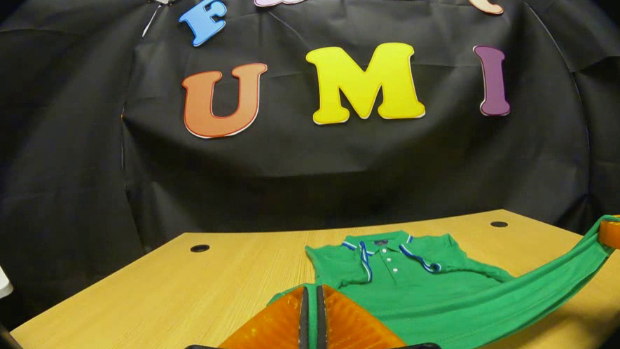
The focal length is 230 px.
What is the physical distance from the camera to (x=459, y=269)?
265 millimetres

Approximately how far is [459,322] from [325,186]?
1.758 ft

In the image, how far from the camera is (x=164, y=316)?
0.715ft

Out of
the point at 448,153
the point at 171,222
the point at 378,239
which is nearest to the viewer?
the point at 378,239

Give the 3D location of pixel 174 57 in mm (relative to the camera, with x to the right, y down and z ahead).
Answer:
(-551, -578, 687)

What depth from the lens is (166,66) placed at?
26.72 inches

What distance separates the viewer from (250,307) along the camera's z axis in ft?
0.86

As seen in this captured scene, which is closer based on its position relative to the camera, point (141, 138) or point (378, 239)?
point (378, 239)

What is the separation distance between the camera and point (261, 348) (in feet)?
0.20

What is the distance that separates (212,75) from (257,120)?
29.2 centimetres

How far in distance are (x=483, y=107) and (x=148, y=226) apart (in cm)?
127.0

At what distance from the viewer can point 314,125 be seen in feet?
2.13

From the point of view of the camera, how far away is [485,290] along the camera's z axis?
7.39 inches

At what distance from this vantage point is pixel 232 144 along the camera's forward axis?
664 millimetres

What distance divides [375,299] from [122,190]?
0.87m

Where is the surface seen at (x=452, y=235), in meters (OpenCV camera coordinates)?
(0.334, 0.152, 0.431)

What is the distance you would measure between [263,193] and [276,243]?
0.660ft

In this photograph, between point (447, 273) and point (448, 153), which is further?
point (448, 153)

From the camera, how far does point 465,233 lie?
1.407 ft

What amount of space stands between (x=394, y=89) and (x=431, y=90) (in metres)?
0.12

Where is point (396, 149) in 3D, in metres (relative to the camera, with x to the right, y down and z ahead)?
(0.245, -0.086, 0.607)

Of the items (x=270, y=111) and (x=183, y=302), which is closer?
(x=183, y=302)

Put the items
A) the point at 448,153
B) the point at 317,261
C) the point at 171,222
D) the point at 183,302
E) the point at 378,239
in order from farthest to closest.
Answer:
the point at 171,222
the point at 448,153
the point at 378,239
the point at 317,261
the point at 183,302
